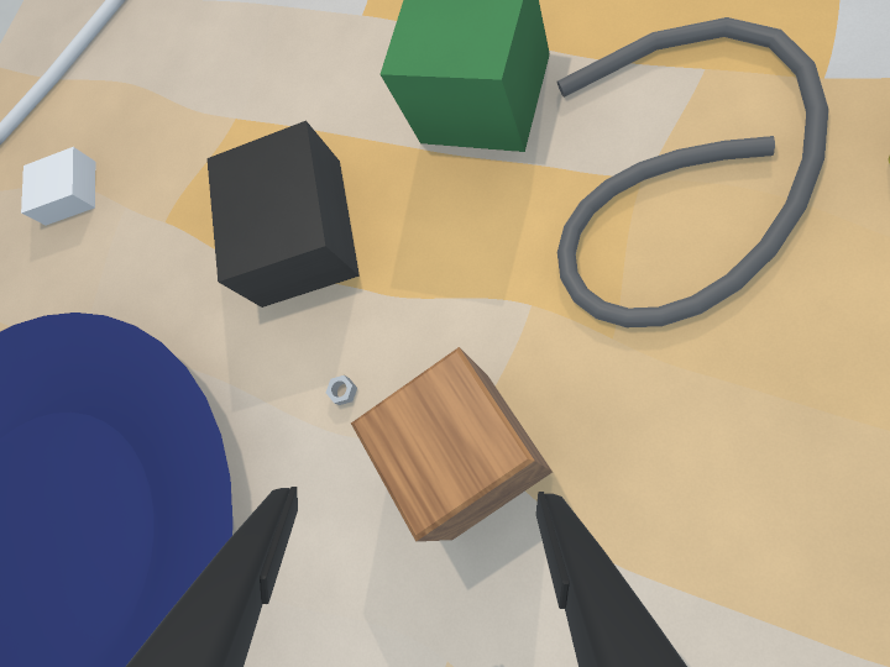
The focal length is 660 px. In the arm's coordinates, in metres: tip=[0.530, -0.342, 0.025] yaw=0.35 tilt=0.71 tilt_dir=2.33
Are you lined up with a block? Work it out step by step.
Block: pixel (449, 448)
Where the gripper would land if it went straight down: (516, 513)
Error right in the picture ≈ -0.012 m
Error up in the picture ≈ 0.017 m
Picture right, in the arm's axes = (cos(yaw), sin(yaw)) = (cos(0.35), sin(0.35)) = (0.939, 0.343)
Picture up, in the arm's axes = (-sin(yaw), cos(yaw)) = (-0.343, 0.939)
Move = error right * picture right + error up * picture up = -0.012 * (0.939, 0.343) + 0.017 * (-0.343, 0.939) = (-0.017, 0.012) m
Target = tip + move = (0.530, -0.342) + (-0.017, 0.012) = (0.513, -0.330) m
Length of the move = sqrt((-0.017)^2 + 0.012^2) = 0.021 m
Lined up (within 0.02 m)? 0.021 >= 0.02, so no
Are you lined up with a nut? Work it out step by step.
Nut: pixel (334, 389)
Where the gripper would land if it went straight down: (516, 513)
Error right in the picture ≈ -0.070 m
Error up in the picture ≈ 0.045 m
Picture right, in the arm's axes = (cos(yaw), sin(yaw)) = (cos(0.35), sin(0.35)) = (0.939, 0.343)
Picture up, in the arm's axes = (-sin(yaw), cos(yaw)) = (-0.343, 0.939)
Move = error right * picture right + error up * picture up = -0.070 * (0.939, 0.343) + 0.045 * (-0.343, 0.939) = (-0.081, 0.018) m
Target = tip + move = (0.530, -0.342) + (-0.081, 0.018) = (0.449, -0.324) m
Length of the move = sqrt((-0.081)^2 + 0.018^2) = 0.083 m
Lined up (within 0.02 m)? 0.083 >= 0.02, so no
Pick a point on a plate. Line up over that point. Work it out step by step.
Plate: pixel (100, 489)
Where the gripper would land if it went straight down: (516, 513)
Error right in the picture ≈ -0.170 m
Error up in the picture ≈ 0.007 m
Picture right, in the arm's axes = (cos(yaw), sin(yaw)) = (cos(0.35), sin(0.35)) = (0.939, 0.343)
Picture up, in the arm's axes = (-sin(yaw), cos(yaw)) = (-0.343, 0.939)
Move = error right * picture right + error up * picture up = -0.170 * (0.939, 0.343) + 0.007 * (-0.343, 0.939) = (-0.162, -0.052) m
Target = tip + move = (0.530, -0.342) + (-0.162, -0.052) = (0.368, -0.394) m
Length of the move = sqrt((-0.162)^2 + (-0.052)^2) = 0.170 m
Already lined up (within 0.02 m)? 0.170 >= 0.02, so no
